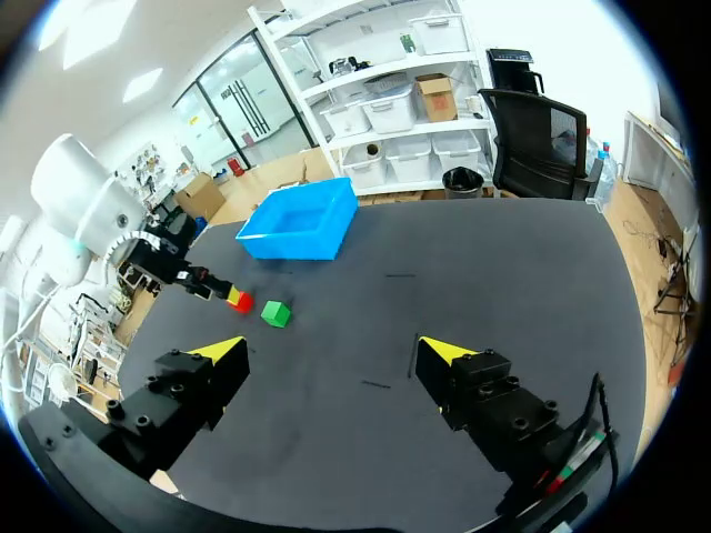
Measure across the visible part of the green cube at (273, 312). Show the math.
Real size ≈ 4.4 cm
Edge pixels: (263, 307), (288, 320)
Size in the image = √((288 − 263)² + (320 − 307)²) = 28 px
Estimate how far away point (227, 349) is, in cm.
9.0
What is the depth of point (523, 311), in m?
0.222
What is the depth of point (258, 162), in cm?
380.2
